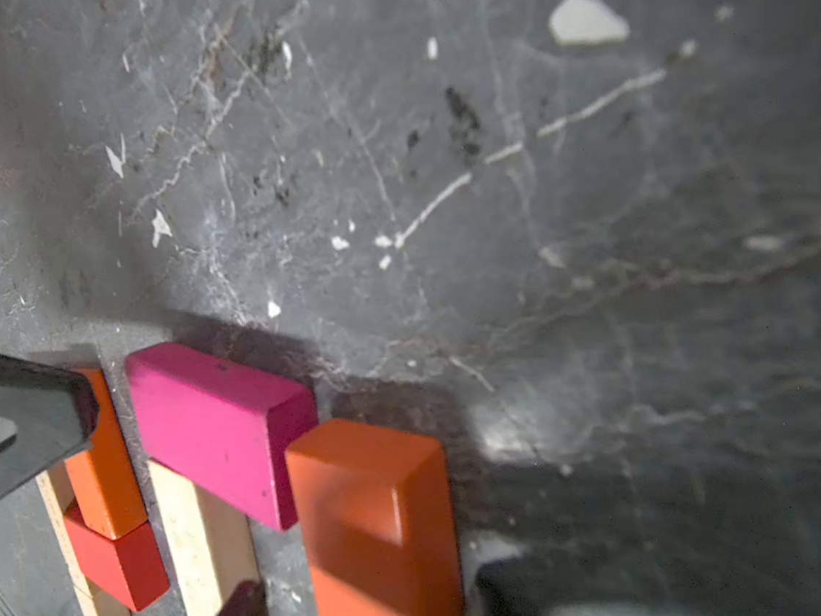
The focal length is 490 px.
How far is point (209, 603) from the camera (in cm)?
14.7
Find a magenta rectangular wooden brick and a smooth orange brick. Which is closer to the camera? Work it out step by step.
Magenta rectangular wooden brick: pixel (221, 415), depth: about 11.1 cm
Smooth orange brick: pixel (371, 494), depth: about 8.7 cm
Depths: 8.7 < 11.1
Closer: smooth orange brick
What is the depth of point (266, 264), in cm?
11.3
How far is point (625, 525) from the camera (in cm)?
7.6
